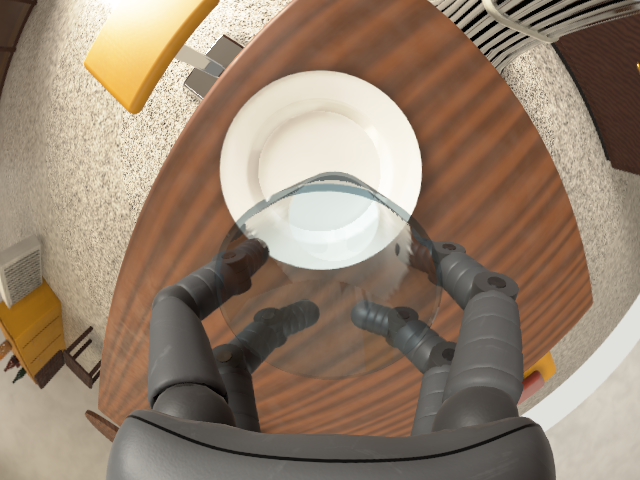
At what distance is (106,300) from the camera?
157.0 centimetres

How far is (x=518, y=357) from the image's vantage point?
40mm

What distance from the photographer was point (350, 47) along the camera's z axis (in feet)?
0.88

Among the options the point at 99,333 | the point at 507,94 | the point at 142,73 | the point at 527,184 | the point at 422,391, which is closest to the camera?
the point at 422,391

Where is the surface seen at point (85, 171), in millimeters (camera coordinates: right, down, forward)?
(-1671, -488, 1166)

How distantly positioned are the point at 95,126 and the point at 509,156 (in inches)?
80.35

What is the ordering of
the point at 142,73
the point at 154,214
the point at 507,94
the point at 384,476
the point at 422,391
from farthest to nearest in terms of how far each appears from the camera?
the point at 142,73
the point at 154,214
the point at 507,94
the point at 422,391
the point at 384,476

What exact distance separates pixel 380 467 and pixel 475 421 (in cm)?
2.1

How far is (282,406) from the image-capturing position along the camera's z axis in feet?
1.79

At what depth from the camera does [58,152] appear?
1.11 m

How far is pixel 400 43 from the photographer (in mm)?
258

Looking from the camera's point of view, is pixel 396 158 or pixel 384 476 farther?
pixel 396 158

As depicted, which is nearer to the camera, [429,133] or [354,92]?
[354,92]

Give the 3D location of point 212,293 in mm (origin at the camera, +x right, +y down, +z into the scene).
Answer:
(-41, 20, 87)

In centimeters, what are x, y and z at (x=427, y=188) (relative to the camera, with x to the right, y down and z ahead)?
(15.5, -7.4, 33.2)

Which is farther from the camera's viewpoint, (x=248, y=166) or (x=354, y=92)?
(x=248, y=166)

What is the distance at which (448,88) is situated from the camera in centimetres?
27.6

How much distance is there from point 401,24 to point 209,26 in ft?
3.96

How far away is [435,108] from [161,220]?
0.47m

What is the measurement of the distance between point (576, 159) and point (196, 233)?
197.6 centimetres

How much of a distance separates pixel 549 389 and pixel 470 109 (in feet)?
11.90

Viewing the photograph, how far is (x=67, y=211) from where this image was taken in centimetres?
129.4

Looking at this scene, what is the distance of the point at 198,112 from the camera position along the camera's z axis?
31.2cm
